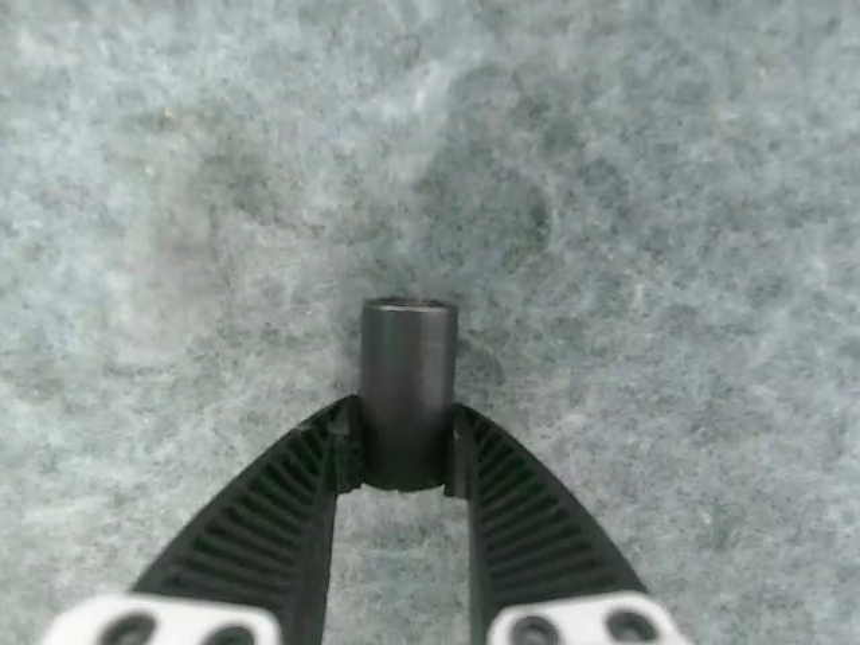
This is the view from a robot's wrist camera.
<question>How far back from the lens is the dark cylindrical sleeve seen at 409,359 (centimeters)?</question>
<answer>11.4 centimeters.</answer>
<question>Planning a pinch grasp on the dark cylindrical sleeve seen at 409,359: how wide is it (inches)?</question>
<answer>0.7 inches.</answer>
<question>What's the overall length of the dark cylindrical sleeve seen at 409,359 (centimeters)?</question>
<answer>3.7 centimeters.</answer>
